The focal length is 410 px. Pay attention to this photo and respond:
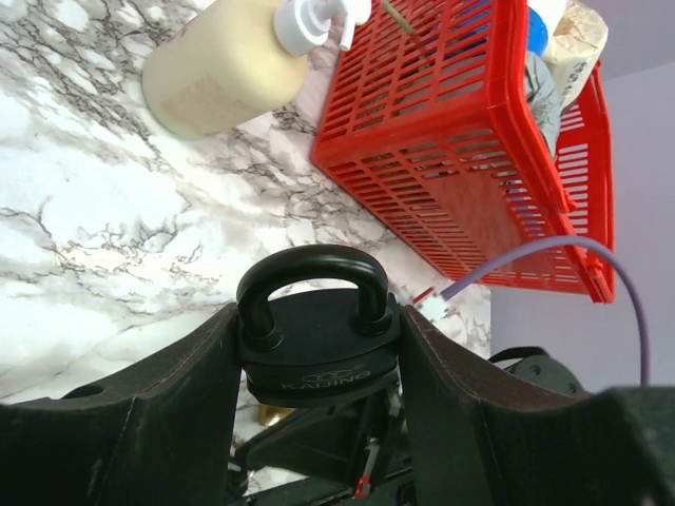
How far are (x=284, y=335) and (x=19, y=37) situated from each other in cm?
28.8

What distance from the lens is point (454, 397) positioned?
7.2cm

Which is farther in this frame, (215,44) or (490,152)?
(490,152)

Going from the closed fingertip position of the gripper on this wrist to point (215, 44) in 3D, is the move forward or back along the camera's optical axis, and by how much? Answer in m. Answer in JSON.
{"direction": "forward", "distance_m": 0.107}

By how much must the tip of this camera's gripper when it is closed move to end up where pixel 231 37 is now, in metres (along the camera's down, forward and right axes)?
(-0.155, 0.104, -0.061)

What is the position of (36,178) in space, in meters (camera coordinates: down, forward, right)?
(-0.052, 0.266, -0.198)

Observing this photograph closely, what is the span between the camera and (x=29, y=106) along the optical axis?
265 mm

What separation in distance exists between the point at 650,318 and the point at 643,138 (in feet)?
1.14

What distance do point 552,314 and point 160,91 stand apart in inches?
31.72

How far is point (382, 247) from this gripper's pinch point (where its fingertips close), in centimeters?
42.8

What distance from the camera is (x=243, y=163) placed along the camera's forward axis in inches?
15.56

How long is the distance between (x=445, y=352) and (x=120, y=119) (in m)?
0.31

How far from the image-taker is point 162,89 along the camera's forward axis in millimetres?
302

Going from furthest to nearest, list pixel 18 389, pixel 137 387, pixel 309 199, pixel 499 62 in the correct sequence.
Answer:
1. pixel 309 199
2. pixel 499 62
3. pixel 18 389
4. pixel 137 387

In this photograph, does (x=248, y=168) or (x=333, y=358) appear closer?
(x=333, y=358)

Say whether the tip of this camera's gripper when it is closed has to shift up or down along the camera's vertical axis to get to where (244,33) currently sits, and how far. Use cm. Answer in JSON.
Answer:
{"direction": "up", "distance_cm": 15.8}

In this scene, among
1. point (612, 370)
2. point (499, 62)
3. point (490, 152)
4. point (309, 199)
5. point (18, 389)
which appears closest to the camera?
point (18, 389)

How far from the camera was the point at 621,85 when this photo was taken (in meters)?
0.83

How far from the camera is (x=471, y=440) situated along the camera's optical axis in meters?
0.06

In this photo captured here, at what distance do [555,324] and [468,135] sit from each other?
0.63 metres

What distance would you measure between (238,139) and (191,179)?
69 mm

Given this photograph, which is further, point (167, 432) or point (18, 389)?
point (18, 389)

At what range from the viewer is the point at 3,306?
24.9 centimetres

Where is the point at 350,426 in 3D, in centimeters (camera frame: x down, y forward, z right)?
(12.7, 30.9, 0.8)

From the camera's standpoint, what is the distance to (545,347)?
82.6cm

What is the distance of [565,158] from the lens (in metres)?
0.69

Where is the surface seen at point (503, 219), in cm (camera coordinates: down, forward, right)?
(-4.2, 44.9, 17.8)
